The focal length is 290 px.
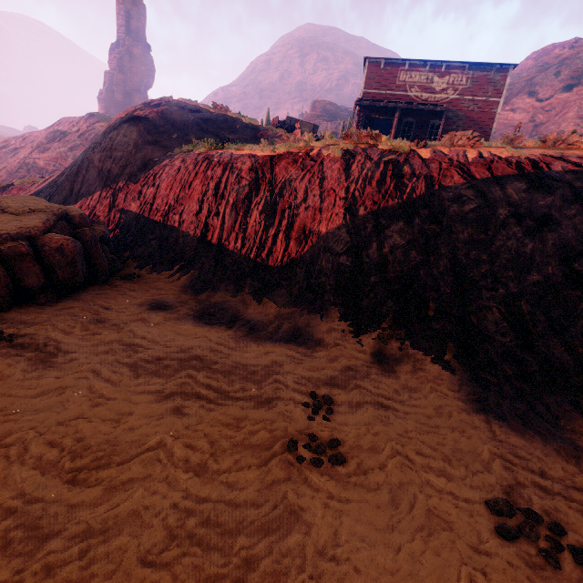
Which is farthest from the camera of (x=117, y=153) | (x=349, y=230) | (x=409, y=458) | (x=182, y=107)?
(x=182, y=107)

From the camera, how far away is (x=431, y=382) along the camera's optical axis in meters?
5.37

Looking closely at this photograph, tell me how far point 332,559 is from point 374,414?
2.16 m

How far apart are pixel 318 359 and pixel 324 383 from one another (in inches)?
29.7

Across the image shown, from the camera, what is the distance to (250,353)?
550cm

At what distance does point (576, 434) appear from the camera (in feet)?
14.8

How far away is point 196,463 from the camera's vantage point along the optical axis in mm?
3080

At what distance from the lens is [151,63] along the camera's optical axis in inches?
2726

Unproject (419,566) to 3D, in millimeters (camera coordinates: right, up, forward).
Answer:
(1066, -2287, 2428)

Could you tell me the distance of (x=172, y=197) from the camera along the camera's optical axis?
436 inches

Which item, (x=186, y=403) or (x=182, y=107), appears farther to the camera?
(x=182, y=107)

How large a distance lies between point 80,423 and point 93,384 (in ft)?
2.54

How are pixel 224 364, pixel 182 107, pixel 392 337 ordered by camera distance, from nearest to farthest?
1. pixel 224 364
2. pixel 392 337
3. pixel 182 107

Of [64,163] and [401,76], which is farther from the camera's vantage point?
[64,163]

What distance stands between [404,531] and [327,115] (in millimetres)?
71275

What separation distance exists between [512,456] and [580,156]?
9.97 metres

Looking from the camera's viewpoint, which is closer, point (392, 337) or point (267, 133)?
point (392, 337)

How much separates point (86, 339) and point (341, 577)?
516 cm

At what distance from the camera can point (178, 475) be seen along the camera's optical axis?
2.88m

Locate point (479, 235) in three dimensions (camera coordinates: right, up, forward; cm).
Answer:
(471, 140, 730)

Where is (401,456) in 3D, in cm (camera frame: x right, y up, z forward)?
(135, -203, 358)

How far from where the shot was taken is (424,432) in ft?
13.4

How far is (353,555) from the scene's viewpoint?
2424 mm
